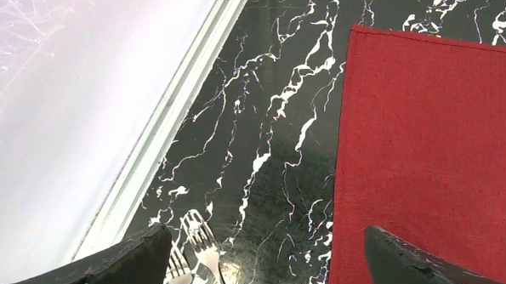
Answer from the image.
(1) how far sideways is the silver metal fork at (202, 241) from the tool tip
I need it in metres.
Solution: Left by 0.079 m.
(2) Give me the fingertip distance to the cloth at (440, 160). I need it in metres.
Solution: 0.322 m.
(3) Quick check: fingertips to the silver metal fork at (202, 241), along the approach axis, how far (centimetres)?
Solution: 11.9 cm.
